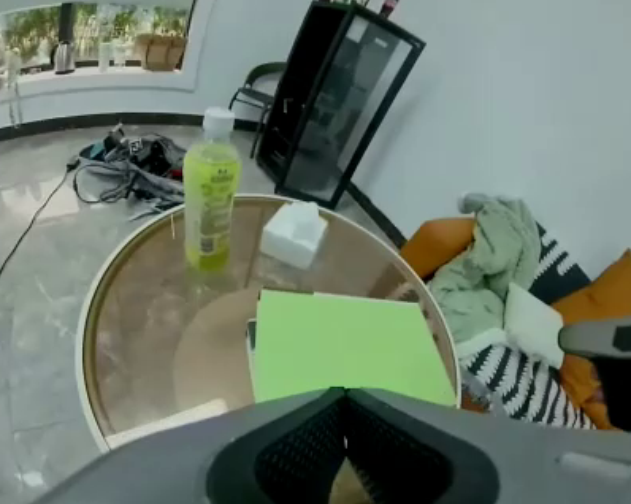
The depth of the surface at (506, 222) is 59.6cm.
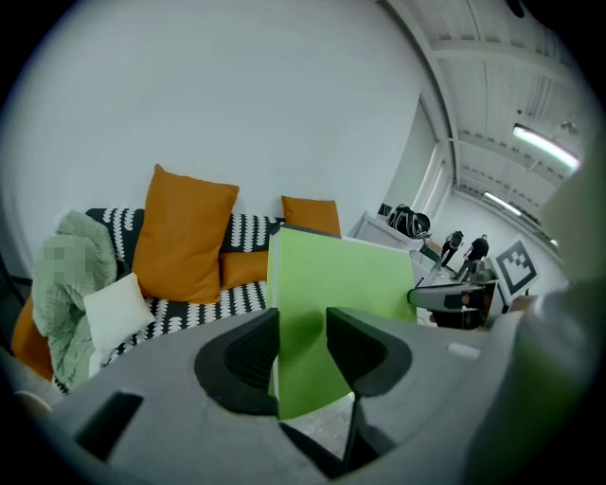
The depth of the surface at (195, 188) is 46.0cm.
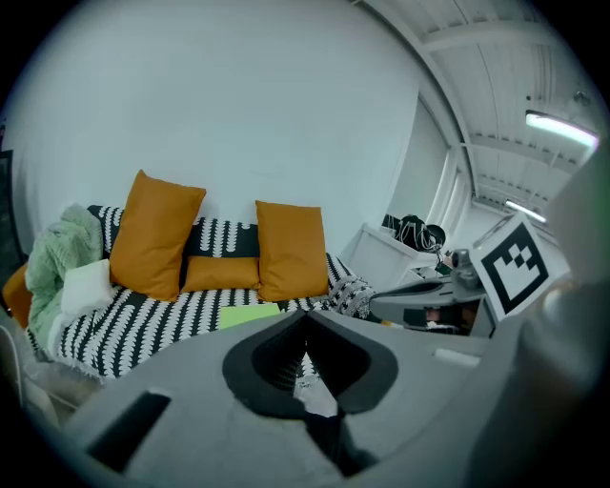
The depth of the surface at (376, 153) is 93.6cm.
